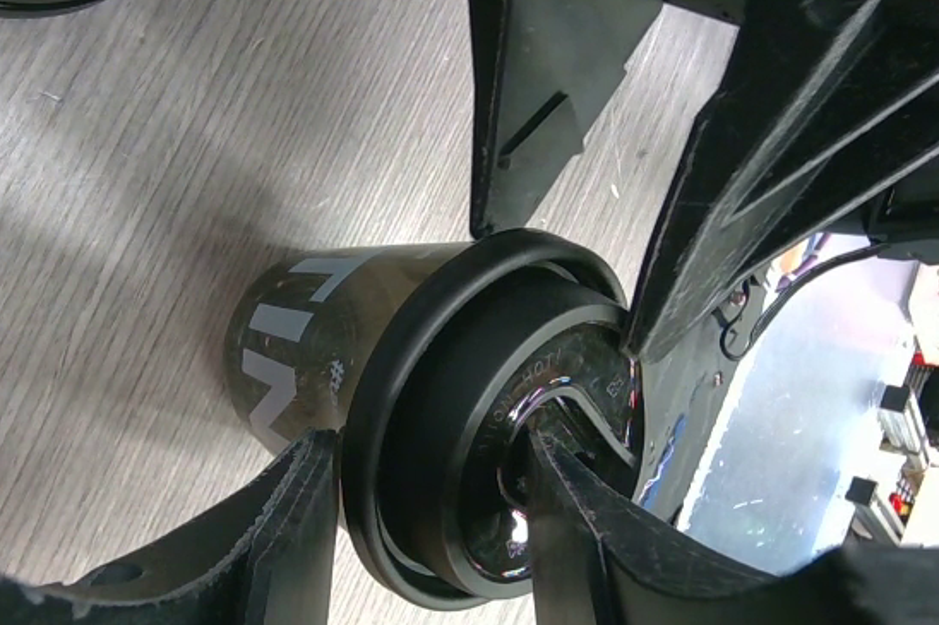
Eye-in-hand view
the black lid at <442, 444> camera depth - 4.9 inches
